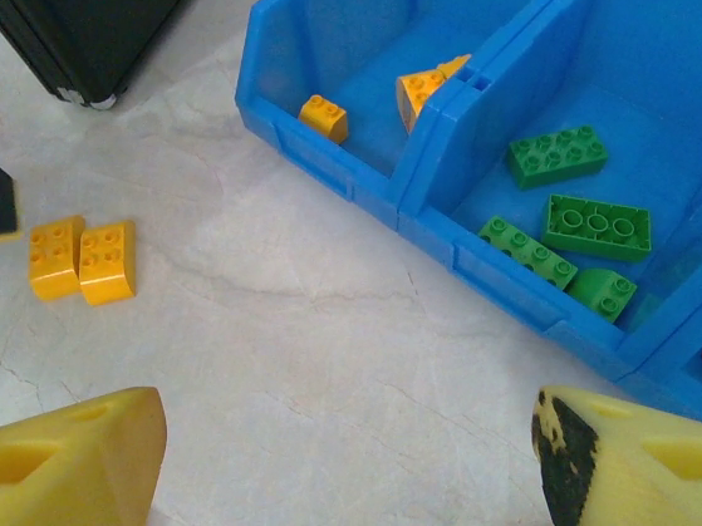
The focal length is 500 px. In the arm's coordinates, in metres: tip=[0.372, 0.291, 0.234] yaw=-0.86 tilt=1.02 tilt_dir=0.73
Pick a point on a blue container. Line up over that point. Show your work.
Blue container: pixel (585, 26)
Going straight down, the gripper lands at: (363, 495)
Gap right in the picture ≈ 0.176 m
Gap up in the picture ≈ 0.297 m
Picture right, in the arm's axes = (cos(yaw), sin(yaw)) = (cos(-0.86), sin(-0.86)) = (0.652, -0.758)
Picture up, in the arm's axes = (-sin(yaw), cos(yaw)) = (0.758, 0.652)
Move = gap right * picture right + gap up * picture up = 0.176 * (0.652, -0.758) + 0.297 * (0.758, 0.652) = (0.340, 0.060) m
Goal = tip + move = (0.372, 0.291) + (0.340, 0.060) = (0.712, 0.351) m
Distance to move = sqrt(0.340^2 + 0.060^2) = 0.345 m
Lined up to begin with (within 0.02 m)? 0.345 >= 0.02, so no
